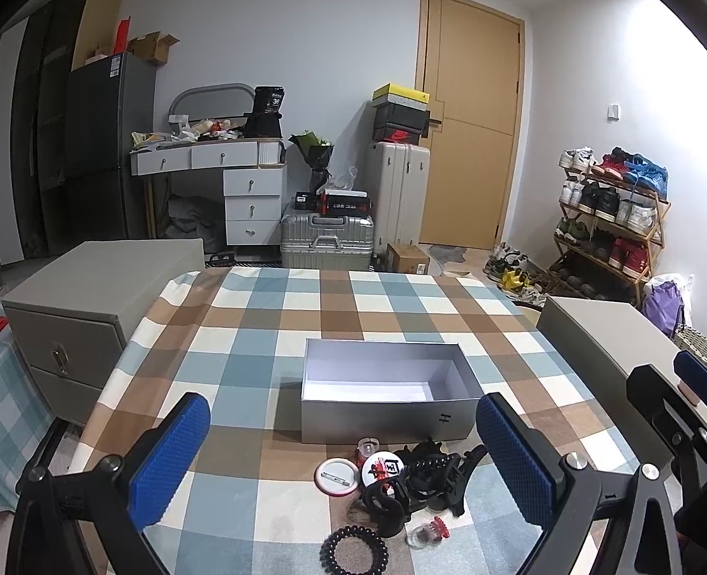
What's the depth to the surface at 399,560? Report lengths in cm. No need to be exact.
18 centimetres
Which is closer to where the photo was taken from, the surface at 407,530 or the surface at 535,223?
the surface at 407,530
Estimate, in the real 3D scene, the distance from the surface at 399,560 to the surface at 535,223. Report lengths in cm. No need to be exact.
247 centimetres
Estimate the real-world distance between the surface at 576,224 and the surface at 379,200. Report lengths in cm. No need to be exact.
117 centimetres
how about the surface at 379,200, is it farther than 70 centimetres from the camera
yes
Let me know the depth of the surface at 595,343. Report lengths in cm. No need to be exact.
42 centimetres
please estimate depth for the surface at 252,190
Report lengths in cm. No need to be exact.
167 centimetres
